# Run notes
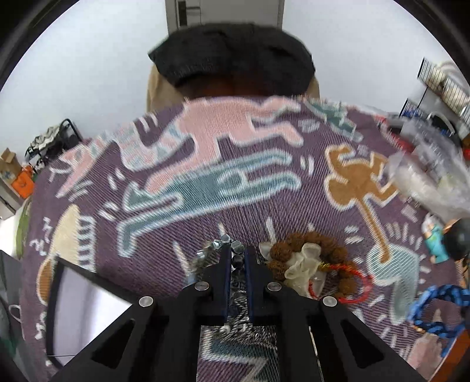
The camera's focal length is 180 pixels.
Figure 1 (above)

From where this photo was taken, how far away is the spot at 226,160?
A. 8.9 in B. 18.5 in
A. 8.9 in

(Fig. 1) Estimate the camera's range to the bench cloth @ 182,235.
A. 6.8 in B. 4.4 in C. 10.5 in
A. 6.8 in

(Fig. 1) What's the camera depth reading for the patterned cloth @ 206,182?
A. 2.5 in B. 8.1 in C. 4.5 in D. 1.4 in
B. 8.1 in

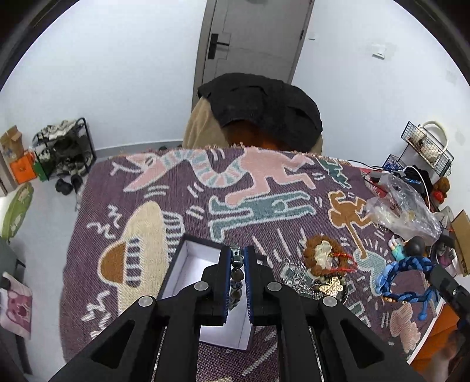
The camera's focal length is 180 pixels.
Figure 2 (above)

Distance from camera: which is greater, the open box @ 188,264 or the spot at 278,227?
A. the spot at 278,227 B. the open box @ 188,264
A. the spot at 278,227

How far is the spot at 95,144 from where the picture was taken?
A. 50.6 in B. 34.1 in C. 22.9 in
A. 50.6 in

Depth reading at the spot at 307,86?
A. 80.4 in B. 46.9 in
B. 46.9 in

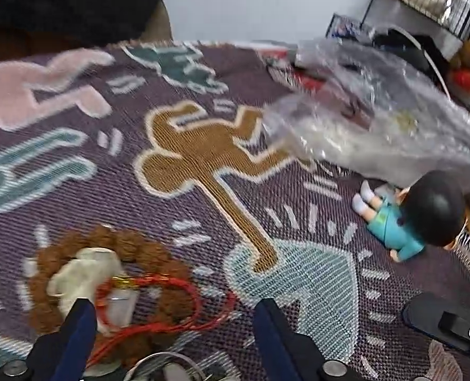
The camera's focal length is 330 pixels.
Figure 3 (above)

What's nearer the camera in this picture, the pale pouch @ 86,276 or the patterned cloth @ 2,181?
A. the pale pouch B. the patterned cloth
A. the pale pouch

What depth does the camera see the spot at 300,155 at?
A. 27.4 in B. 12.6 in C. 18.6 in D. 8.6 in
B. 12.6 in

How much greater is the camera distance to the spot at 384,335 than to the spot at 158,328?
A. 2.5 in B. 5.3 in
A. 2.5 in

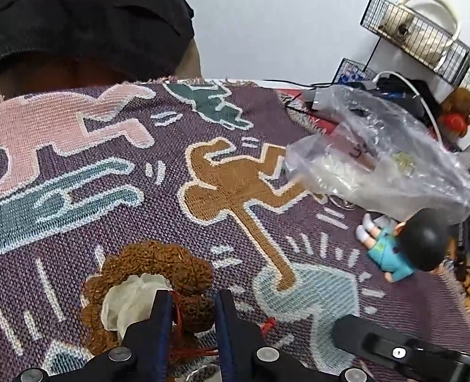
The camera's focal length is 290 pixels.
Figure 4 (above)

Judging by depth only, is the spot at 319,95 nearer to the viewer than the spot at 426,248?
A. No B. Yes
A. No

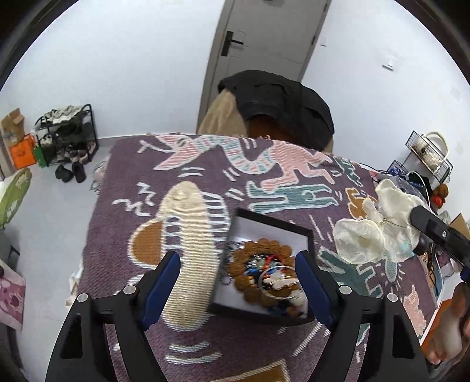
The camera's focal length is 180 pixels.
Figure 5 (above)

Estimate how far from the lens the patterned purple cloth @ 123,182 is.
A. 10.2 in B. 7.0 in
A. 10.2 in

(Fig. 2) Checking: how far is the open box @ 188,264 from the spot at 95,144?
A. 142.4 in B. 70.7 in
B. 70.7 in

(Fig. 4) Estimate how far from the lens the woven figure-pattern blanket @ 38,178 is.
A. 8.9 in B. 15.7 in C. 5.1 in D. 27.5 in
A. 8.9 in

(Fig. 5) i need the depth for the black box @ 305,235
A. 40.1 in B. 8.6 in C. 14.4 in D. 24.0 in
B. 8.6 in

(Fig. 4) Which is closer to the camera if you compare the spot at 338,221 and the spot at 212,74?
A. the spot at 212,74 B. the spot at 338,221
B. the spot at 338,221

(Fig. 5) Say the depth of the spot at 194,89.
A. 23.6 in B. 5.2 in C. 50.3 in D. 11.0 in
C. 50.3 in

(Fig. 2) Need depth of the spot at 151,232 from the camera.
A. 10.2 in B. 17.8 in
A. 10.2 in

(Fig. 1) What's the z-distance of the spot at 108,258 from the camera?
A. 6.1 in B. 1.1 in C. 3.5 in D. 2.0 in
A. 6.1 in

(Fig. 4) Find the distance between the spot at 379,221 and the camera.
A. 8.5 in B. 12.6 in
B. 12.6 in

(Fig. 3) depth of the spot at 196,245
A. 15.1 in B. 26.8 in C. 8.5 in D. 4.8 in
C. 8.5 in

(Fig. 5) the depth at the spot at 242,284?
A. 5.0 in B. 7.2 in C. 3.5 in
B. 7.2 in

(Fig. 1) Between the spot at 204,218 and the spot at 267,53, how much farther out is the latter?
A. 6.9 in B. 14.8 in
A. 6.9 in

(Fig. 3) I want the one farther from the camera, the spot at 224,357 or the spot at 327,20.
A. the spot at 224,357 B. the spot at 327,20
B. the spot at 327,20

